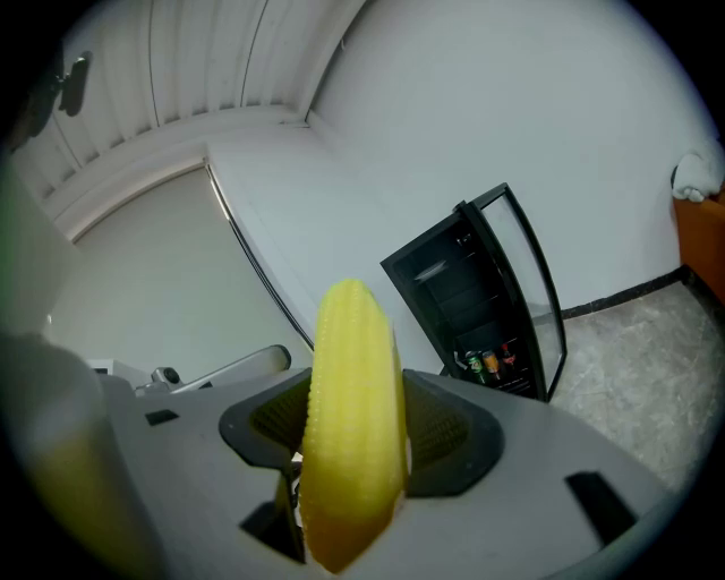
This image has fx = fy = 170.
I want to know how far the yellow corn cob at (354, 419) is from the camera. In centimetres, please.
6.8

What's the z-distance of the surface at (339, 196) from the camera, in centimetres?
121.9

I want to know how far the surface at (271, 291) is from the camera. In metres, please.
1.035

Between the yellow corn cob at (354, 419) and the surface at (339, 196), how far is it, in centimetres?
138.9

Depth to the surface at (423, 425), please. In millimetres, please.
71

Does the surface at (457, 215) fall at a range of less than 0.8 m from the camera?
Yes

